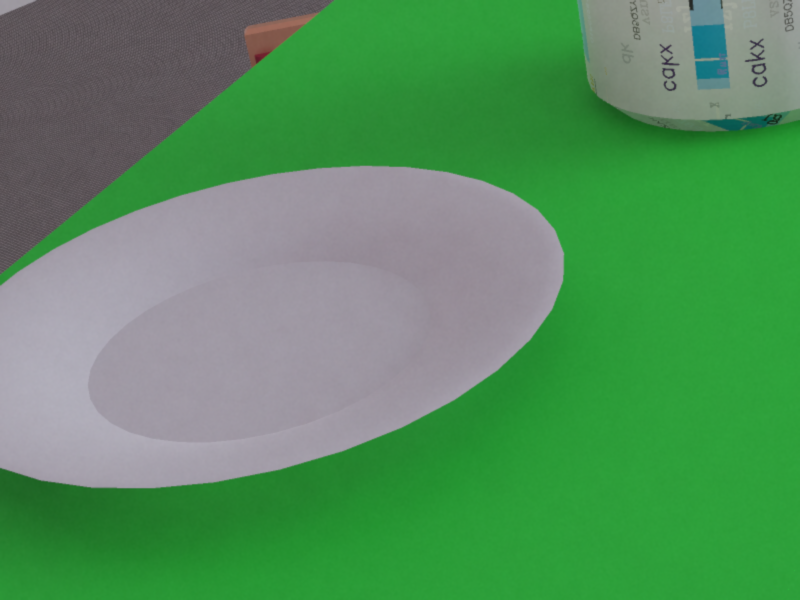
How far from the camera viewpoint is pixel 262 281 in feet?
1.333

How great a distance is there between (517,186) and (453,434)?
0.382ft

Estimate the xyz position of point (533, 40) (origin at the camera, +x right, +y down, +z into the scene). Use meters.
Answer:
(0.043, -0.083, 0.533)

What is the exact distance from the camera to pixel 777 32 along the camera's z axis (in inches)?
16.71

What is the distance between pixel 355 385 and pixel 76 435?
0.059 meters

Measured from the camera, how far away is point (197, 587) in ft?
1.011

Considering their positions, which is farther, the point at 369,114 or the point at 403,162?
the point at 369,114

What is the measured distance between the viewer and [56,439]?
34.2 cm

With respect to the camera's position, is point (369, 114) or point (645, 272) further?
point (369, 114)

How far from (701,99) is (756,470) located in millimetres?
153

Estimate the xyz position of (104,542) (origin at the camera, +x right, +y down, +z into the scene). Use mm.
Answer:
(-58, 47, 327)

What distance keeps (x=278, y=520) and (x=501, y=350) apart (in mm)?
56

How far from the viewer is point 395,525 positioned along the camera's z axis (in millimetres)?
314

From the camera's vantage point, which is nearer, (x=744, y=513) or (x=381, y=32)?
(x=744, y=513)

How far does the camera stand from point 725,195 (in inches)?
16.20

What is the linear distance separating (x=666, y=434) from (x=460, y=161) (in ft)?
0.502

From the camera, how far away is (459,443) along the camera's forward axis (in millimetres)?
335

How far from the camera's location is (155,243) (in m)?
0.419

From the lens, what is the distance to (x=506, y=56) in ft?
1.722

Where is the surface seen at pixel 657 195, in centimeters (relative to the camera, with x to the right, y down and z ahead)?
(6.4, -2.6, 41.8)

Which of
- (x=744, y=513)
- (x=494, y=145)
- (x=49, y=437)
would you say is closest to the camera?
(x=744, y=513)

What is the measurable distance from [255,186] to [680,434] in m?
0.152

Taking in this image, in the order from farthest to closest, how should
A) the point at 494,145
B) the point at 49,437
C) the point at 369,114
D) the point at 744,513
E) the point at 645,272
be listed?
the point at 369,114 > the point at 494,145 > the point at 645,272 > the point at 49,437 > the point at 744,513
